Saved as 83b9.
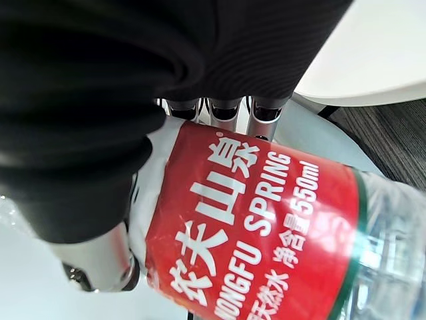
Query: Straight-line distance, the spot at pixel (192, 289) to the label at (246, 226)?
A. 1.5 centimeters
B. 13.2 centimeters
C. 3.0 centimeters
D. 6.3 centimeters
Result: C. 3.0 centimeters
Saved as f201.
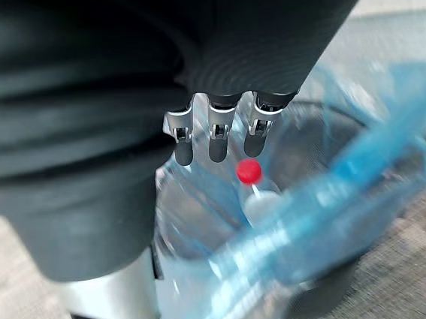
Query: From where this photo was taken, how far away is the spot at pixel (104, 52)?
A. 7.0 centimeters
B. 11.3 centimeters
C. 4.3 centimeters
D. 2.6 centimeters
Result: C. 4.3 centimeters
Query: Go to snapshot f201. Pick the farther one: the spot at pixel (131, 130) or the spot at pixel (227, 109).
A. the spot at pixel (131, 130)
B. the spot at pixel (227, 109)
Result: B. the spot at pixel (227, 109)
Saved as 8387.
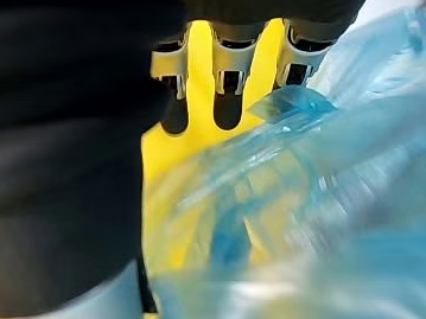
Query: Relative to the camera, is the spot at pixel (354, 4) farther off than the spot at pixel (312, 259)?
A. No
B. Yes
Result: A. No
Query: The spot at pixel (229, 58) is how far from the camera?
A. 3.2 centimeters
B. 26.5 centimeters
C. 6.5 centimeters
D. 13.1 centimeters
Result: D. 13.1 centimeters
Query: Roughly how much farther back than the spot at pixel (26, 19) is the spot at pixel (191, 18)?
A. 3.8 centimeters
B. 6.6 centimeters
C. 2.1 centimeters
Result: A. 3.8 centimeters
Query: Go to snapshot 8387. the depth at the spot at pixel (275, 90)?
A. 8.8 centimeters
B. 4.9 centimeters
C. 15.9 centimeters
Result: C. 15.9 centimeters
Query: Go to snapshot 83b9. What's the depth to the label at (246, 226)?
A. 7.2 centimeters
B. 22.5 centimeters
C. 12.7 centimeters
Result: A. 7.2 centimeters
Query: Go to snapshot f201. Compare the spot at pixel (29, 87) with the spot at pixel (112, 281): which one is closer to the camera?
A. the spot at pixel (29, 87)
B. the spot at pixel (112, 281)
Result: A. the spot at pixel (29, 87)
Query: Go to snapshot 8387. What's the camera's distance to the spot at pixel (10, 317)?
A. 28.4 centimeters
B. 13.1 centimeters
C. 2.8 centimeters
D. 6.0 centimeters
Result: D. 6.0 centimeters
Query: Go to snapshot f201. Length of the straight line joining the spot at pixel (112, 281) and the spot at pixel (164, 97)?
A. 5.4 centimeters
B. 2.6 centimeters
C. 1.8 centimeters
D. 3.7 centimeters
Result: A. 5.4 centimeters
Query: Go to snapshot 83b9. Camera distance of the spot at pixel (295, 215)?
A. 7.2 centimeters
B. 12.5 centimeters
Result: A. 7.2 centimeters
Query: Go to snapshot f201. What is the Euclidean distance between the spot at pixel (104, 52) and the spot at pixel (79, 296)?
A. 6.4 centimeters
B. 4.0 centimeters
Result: A. 6.4 centimeters
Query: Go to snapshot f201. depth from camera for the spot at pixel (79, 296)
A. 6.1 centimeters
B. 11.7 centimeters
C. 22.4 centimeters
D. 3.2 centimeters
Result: A. 6.1 centimeters
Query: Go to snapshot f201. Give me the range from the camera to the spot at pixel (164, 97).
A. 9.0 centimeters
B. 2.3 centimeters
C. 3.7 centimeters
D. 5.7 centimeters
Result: D. 5.7 centimeters
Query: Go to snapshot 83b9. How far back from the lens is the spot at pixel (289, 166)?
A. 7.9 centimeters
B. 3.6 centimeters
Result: A. 7.9 centimeters
